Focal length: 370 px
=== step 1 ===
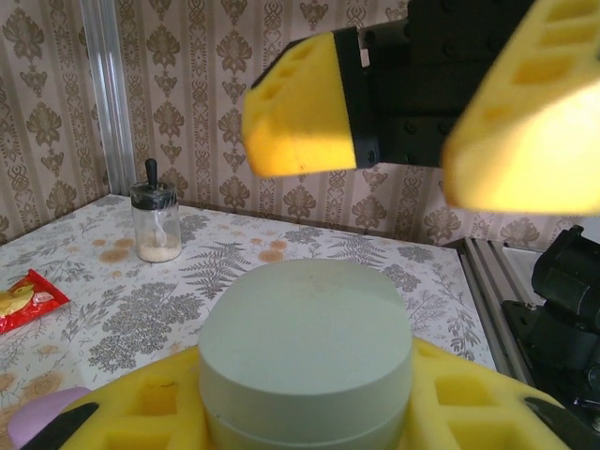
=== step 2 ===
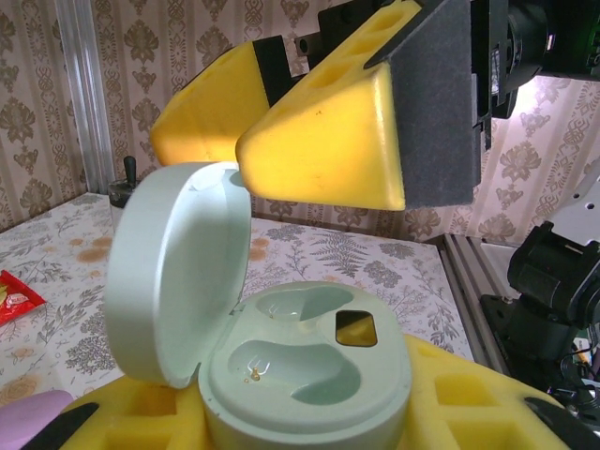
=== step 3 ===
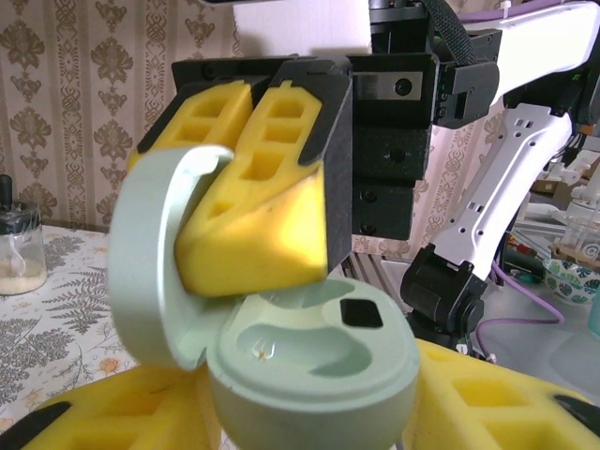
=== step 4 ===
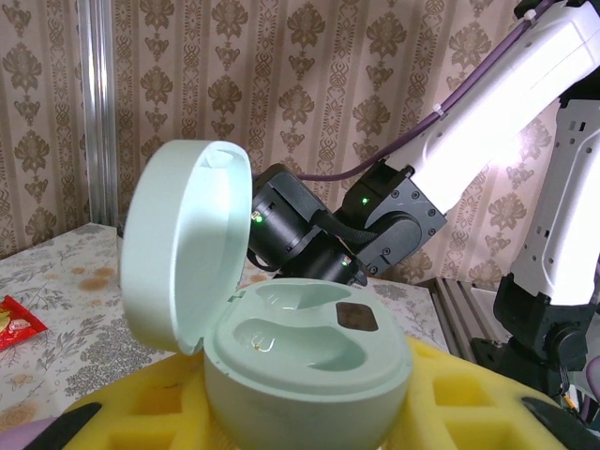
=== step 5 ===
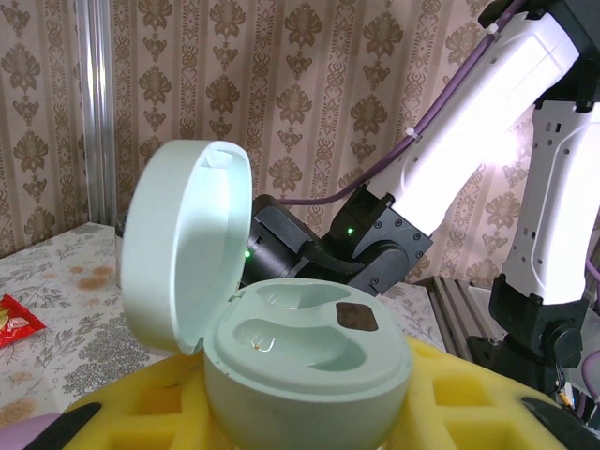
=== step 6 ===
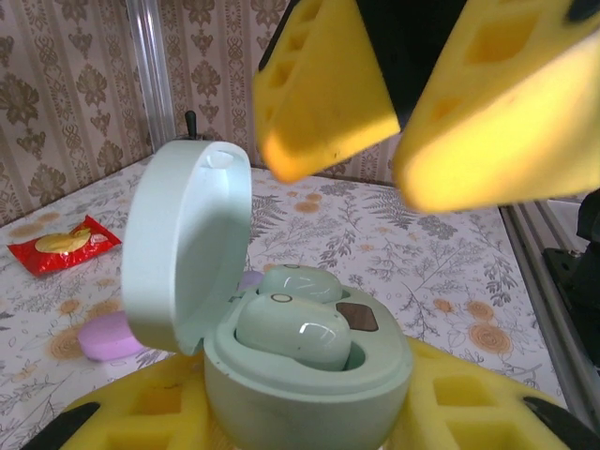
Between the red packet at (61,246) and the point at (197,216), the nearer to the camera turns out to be the point at (197,216).
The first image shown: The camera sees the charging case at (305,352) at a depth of 63 mm.
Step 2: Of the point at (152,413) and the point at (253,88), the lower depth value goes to the point at (152,413).
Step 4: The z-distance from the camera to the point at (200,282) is 79 mm.
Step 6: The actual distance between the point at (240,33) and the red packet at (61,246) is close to 493 mm.
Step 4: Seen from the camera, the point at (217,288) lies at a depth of 88 mm.
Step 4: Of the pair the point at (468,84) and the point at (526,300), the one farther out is the point at (526,300).
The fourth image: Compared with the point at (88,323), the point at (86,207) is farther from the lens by 313 mm.
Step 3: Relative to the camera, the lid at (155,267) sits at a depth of 61 mm.
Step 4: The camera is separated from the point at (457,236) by 710 mm.
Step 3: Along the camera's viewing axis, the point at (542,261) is 738 mm out.
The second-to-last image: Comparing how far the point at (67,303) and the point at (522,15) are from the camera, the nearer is the point at (522,15).
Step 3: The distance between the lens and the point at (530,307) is 659 mm.
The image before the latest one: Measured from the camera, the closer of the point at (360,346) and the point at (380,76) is the point at (360,346).
